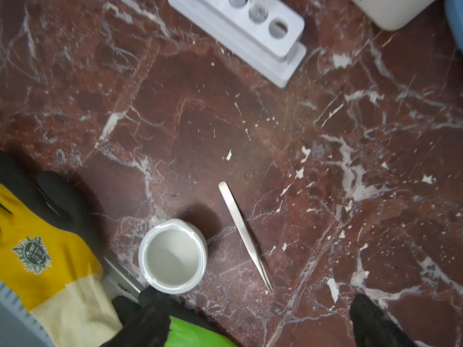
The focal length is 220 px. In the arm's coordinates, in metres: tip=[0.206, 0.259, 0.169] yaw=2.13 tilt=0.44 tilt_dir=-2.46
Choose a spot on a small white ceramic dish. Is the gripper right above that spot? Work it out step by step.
Small white ceramic dish: pixel (173, 246)
Spot straight below the gripper: (263, 219)
Gap right in the image ~ -0.100 m
Gap up in the image ~ -0.026 m
Image right, in the arm's axes = (cos(yaw), sin(yaw)) = (cos(2.13), sin(2.13)) = (-0.531, 0.848)
Image up, in the arm's axes = (-sin(yaw), cos(yaw)) = (-0.848, -0.531)
Move = gap right * image right + gap up * image up = -0.100 * (-0.531, 0.848) + (-0.026) * (-0.848, -0.531) = (0.075, -0.071) m
Goal = tip + move = (0.206, 0.259) + (0.075, -0.071) = (0.281, 0.188) m
Length of the move = sqrt(0.075**2 + (-0.071)**2) = 0.103 m
Lined up (within 0.02 m)? 0.103 >= 0.02, so no
